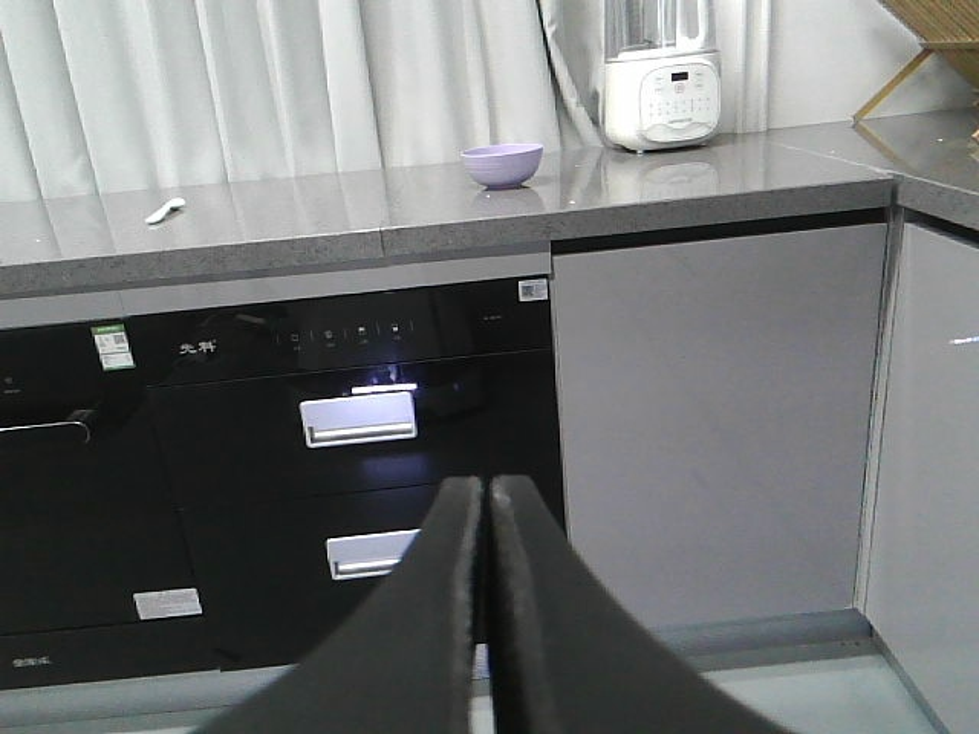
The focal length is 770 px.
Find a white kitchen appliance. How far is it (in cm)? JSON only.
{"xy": [661, 46], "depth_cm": 143.5}
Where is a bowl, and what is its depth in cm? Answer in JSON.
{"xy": [497, 167], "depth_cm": 119.1}
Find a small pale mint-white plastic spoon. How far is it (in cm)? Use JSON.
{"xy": [178, 202], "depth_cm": 134.5}
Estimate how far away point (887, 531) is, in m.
1.149
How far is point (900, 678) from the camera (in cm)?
125.7
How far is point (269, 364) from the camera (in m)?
1.105
